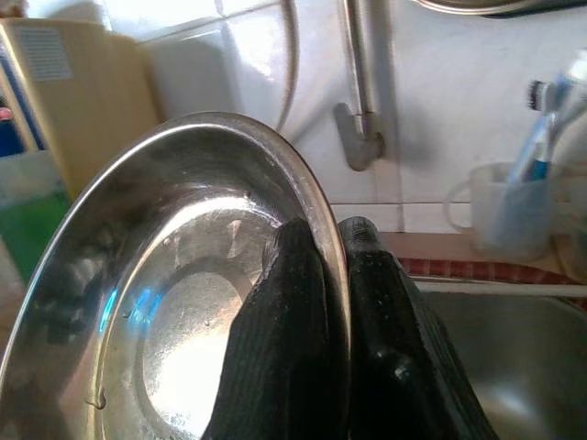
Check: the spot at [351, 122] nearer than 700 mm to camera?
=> yes
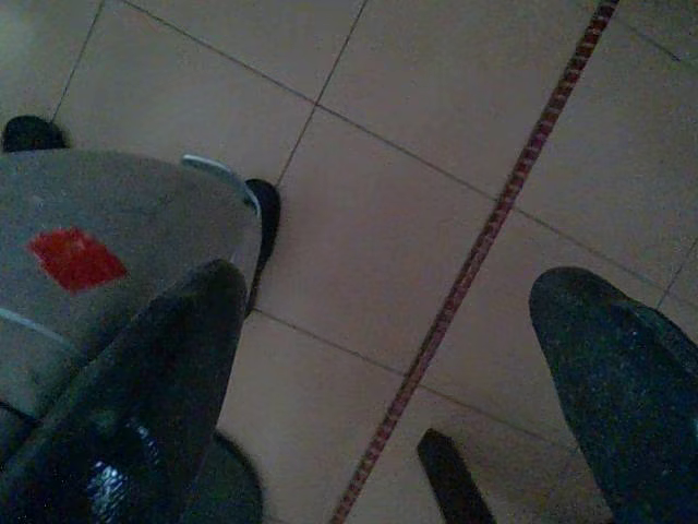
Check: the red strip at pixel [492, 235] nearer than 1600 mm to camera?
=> yes
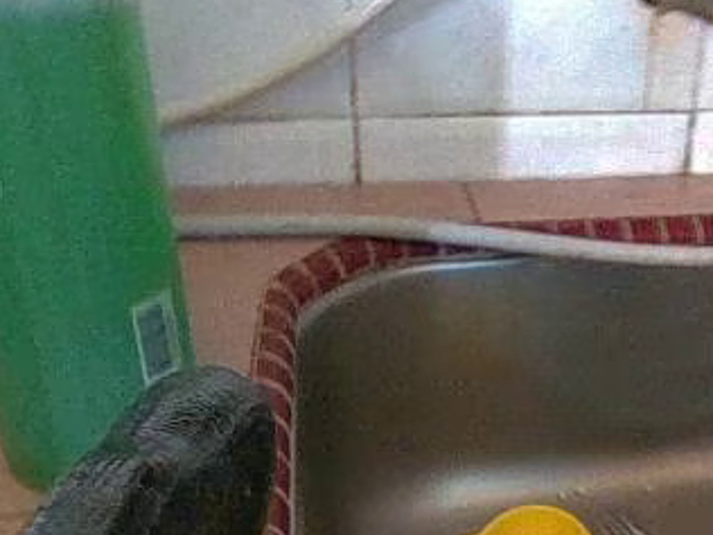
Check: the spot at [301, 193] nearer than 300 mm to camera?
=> no
